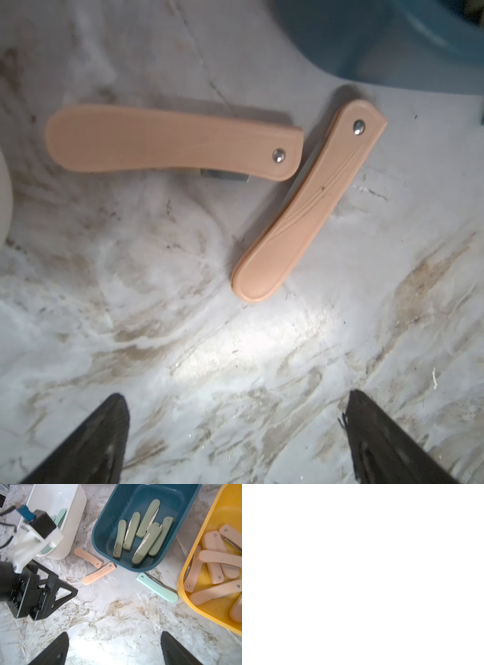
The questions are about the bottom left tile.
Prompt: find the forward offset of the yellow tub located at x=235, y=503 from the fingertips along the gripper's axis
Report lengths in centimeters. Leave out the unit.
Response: 19.8

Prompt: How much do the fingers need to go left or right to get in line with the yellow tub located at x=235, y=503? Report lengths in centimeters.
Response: 24.7 to the right

